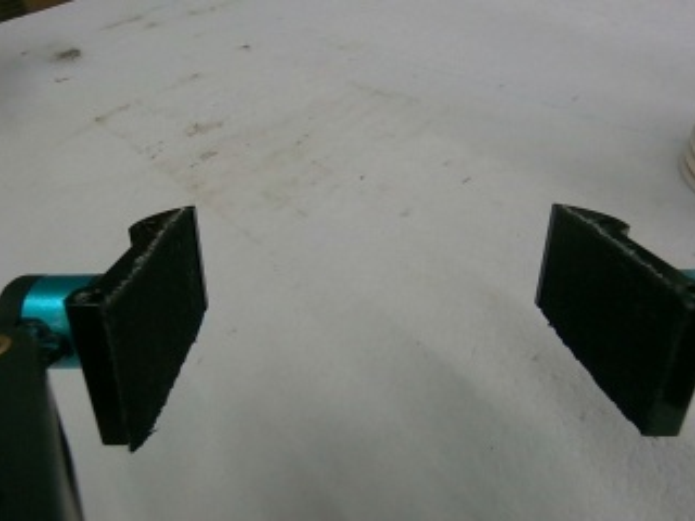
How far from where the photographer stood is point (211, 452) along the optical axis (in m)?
0.13

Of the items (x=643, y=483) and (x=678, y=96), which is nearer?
(x=643, y=483)

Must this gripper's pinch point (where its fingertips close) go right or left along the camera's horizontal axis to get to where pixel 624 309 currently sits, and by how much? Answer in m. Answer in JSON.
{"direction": "right", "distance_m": 0.042}

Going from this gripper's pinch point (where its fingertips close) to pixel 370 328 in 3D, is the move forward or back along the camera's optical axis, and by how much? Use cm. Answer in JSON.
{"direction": "forward", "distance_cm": 3.8}

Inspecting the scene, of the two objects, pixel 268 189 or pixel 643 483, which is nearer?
pixel 643 483

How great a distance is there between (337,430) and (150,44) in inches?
14.35

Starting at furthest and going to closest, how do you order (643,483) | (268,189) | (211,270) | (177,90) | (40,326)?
1. (177,90)
2. (268,189)
3. (211,270)
4. (643,483)
5. (40,326)

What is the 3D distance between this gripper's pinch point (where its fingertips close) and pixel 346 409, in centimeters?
4.0

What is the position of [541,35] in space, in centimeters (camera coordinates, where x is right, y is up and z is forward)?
(12.1, 14.0, 29.6)

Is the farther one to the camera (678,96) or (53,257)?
(678,96)

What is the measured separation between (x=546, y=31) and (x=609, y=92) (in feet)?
0.29

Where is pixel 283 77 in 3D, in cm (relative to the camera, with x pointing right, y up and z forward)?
(-4.0, 11.5, 29.5)

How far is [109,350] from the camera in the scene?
7.0cm

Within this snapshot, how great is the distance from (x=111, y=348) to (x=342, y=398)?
0.253ft

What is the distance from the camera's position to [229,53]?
1.105 ft

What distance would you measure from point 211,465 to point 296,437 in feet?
0.08

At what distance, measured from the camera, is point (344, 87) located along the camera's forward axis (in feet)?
0.90

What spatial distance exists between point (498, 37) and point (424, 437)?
27.0 cm

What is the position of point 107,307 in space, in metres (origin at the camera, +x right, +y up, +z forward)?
(-0.036, -0.007, 0.069)

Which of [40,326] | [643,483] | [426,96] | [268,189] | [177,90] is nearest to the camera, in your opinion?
[40,326]

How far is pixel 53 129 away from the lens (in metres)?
0.28

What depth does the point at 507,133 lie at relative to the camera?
0.725ft

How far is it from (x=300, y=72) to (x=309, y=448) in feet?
0.79

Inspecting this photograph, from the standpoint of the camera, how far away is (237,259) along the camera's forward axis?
0.590 feet

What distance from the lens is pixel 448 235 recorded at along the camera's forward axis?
6.95 inches

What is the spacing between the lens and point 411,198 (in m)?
0.20

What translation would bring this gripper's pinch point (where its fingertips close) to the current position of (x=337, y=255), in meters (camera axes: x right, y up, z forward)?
(-0.009, 0.008, 0.063)
